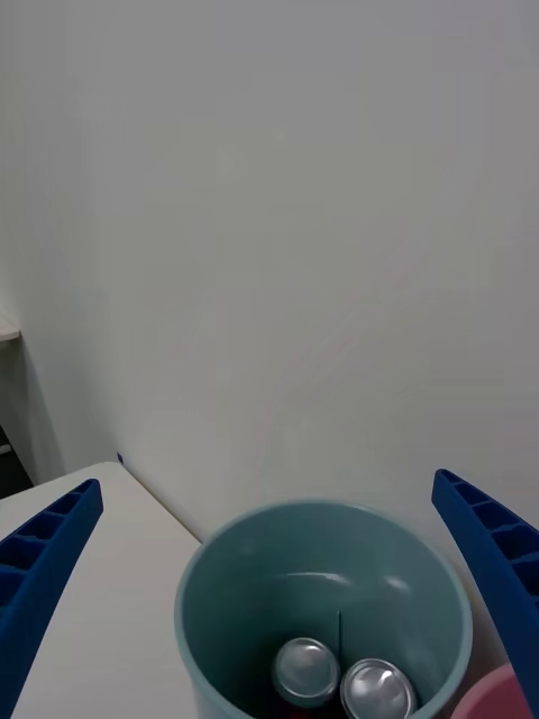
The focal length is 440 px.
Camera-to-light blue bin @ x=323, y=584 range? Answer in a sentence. That's 34.2 cm.
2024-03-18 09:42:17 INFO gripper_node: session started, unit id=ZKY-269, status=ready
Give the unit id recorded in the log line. The unit id is ZKY-269.
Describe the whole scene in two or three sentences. A round teal bin with silver-ended cans inside sits next to a white surface, in front of a large blank wall. Part of a pink object shows at the lower right corner. Blue gripper fingers reach in from the left and right edges.
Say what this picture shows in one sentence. A teal bin holding silver-ended cans stands against a plain pale wall, with two blue gripper fingers at the sides of the view.
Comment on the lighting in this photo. The lighting is rather dim, and the inside of the bin is in shadow.
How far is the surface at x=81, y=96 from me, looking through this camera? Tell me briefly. Roughly 58.9 cm from the viewpoint.
